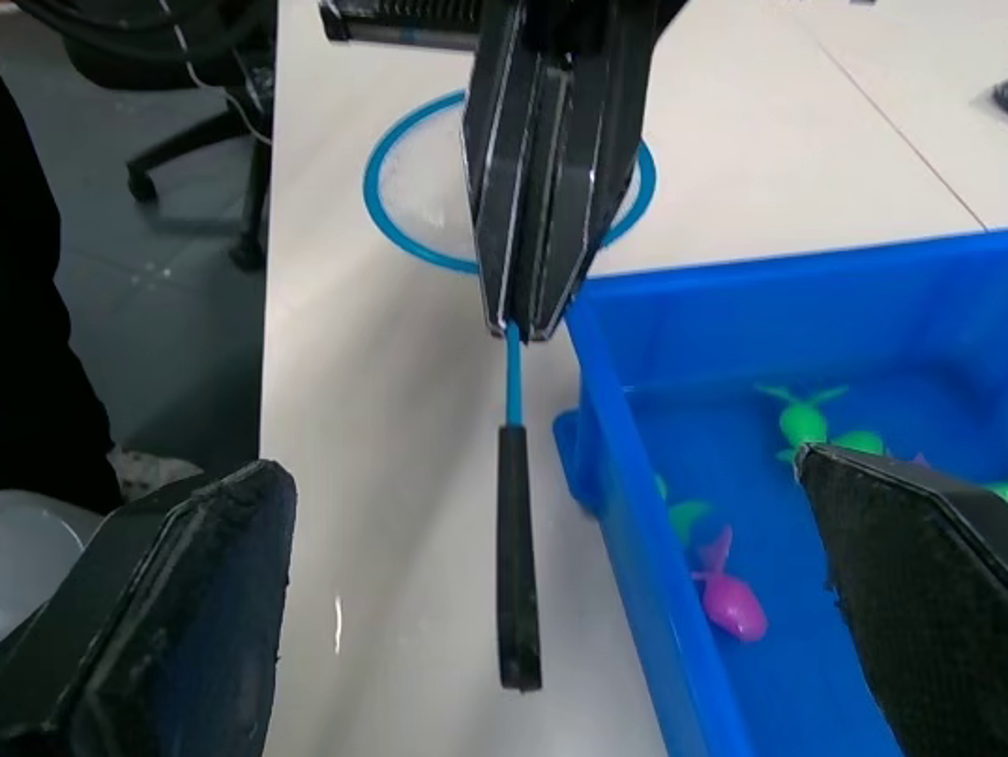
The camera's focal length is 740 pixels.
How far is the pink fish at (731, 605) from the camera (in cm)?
24.9
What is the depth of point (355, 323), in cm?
35.6
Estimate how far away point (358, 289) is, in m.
0.370
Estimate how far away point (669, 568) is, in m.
0.198
